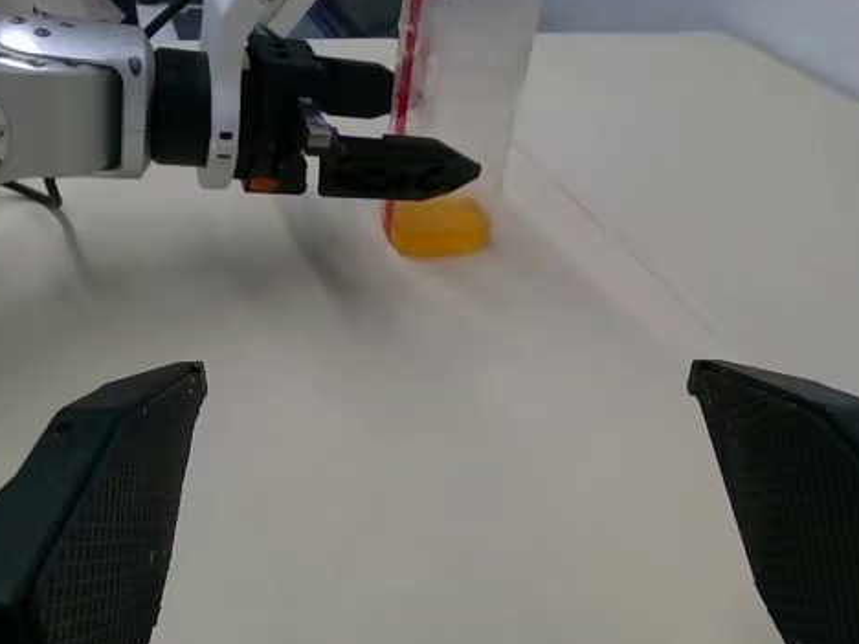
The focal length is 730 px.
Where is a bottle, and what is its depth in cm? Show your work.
Position in the image: (461, 77)
Edge pixels: (397, 76), (518, 98)
Span in pixels = √((518 - 397)² + (98 - 76)²) = 123 px
True span ≈ 6.2 cm
Depth = focal length × true span / span in pixels = 730 × 6.2 / 123 = 36.8 cm
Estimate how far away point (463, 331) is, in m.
0.337
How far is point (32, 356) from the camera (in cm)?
29.1
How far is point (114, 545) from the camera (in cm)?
7.1
